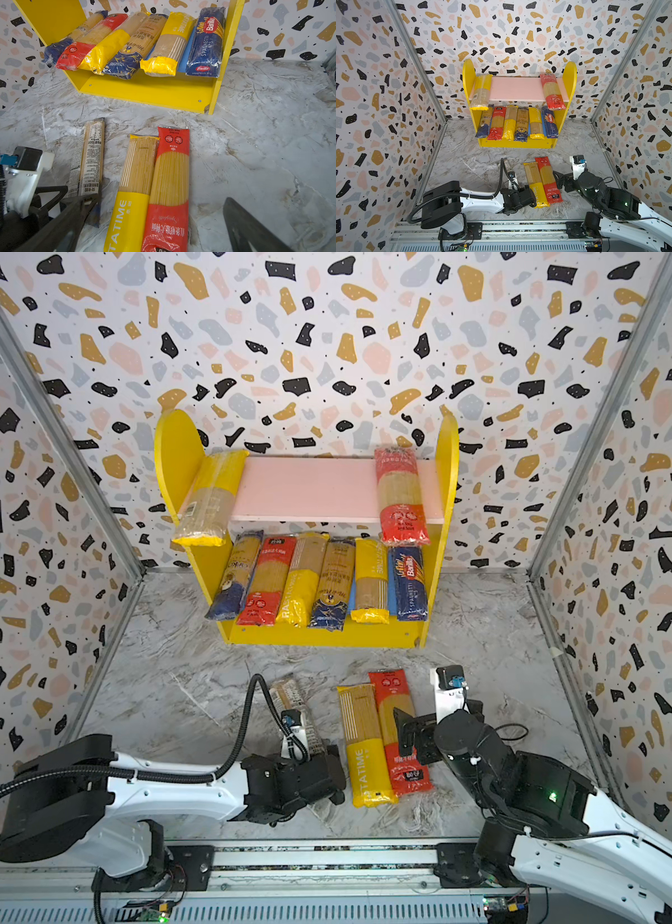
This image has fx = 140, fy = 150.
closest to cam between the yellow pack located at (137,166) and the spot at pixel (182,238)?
spot at pixel (182,238)
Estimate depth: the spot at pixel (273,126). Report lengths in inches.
15.9
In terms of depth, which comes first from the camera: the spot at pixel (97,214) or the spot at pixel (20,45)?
spot at pixel (97,214)
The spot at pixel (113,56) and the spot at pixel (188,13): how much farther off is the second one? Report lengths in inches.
6.5
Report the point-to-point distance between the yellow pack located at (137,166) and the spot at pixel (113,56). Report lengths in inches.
10.7
